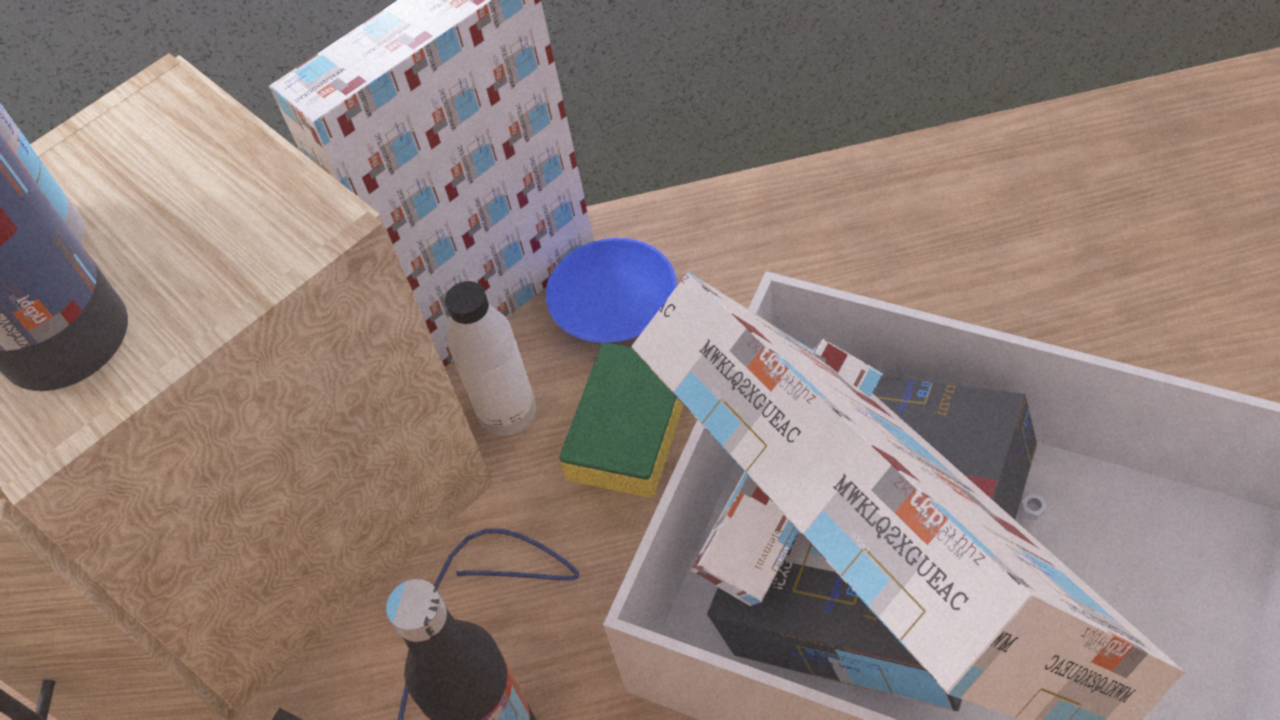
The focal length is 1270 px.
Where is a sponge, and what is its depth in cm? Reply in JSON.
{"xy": [621, 425], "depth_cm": 99.1}
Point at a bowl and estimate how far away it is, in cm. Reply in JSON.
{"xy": [609, 289], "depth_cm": 110.9}
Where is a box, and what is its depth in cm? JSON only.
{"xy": [449, 145], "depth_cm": 93.4}
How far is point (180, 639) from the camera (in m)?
0.835
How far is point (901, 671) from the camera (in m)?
0.807
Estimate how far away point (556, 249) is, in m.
1.102
